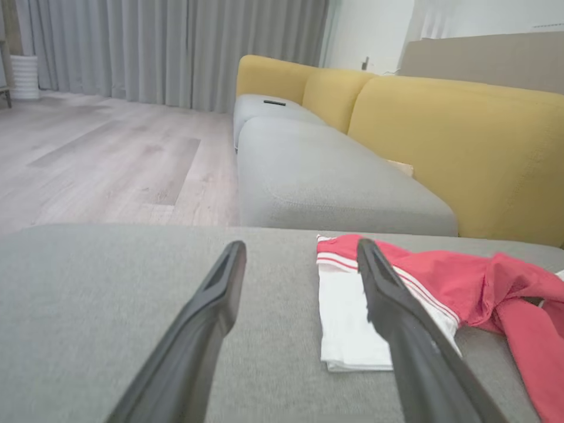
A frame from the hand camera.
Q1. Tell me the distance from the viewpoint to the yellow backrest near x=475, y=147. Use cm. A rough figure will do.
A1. 78 centimeters

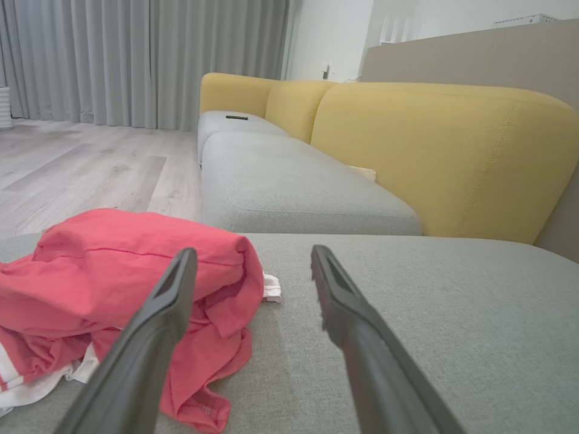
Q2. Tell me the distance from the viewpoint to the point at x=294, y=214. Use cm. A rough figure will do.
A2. 72 centimeters

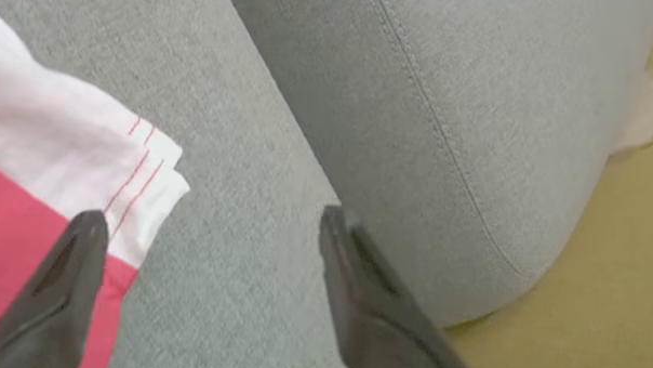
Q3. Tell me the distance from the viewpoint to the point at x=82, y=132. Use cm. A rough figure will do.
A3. 13 centimeters

